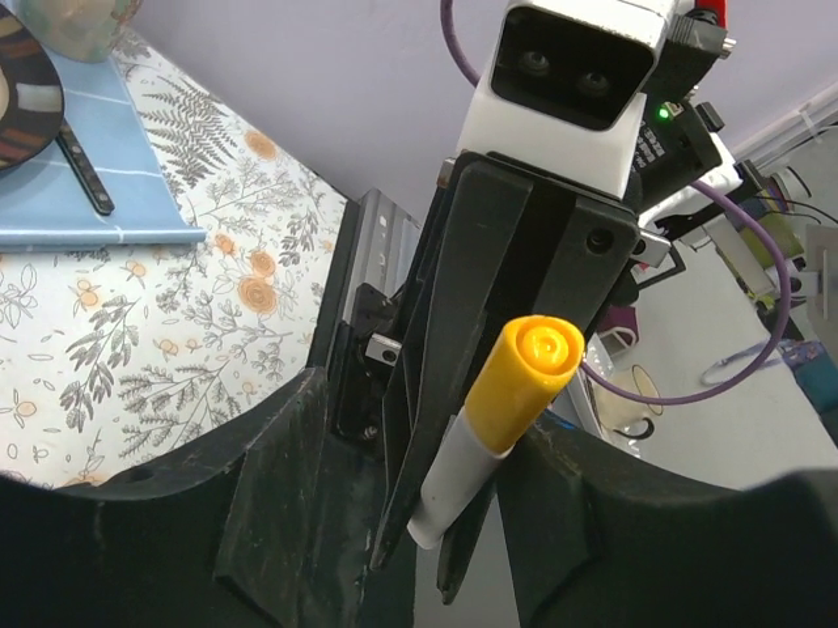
Q: To put the dark-rimmed round plate seen at <30, 84> where the small yellow plastic cap seen at <533, 360> is, should it go right or left in the photo?
[A] left
[B] right
A: [B]
Q: On screen, must the small yellow plastic cap seen at <533, 360> move down or up to reach the dark-rimmed round plate seen at <30, 84>?
[A] up
[B] down
A: [A]
